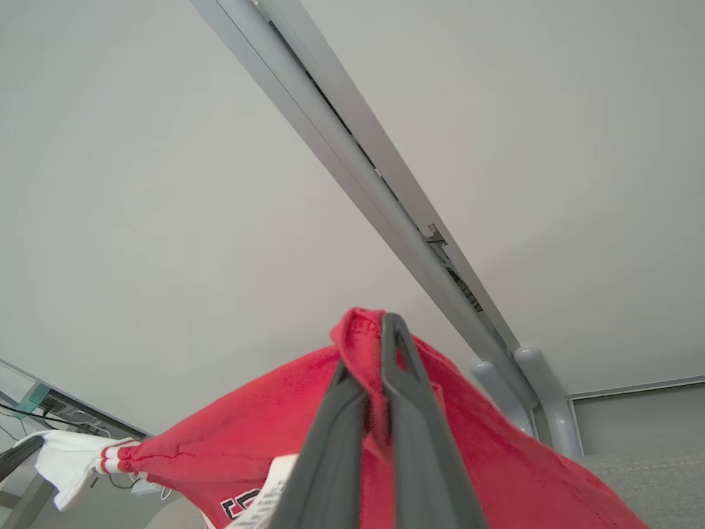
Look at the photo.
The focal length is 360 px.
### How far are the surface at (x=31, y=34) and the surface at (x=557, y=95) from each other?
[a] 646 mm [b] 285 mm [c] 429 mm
c

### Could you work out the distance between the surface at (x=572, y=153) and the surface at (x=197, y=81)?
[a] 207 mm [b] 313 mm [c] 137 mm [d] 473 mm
b

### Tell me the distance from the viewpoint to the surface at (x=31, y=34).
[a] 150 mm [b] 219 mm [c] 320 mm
c

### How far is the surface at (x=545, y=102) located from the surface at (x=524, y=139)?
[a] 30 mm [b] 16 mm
a

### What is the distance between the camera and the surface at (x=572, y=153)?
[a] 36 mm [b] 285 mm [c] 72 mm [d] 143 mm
b

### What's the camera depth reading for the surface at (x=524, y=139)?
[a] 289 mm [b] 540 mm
a

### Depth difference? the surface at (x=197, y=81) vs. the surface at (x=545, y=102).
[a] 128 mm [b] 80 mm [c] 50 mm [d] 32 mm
c

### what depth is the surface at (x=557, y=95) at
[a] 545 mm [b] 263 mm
b

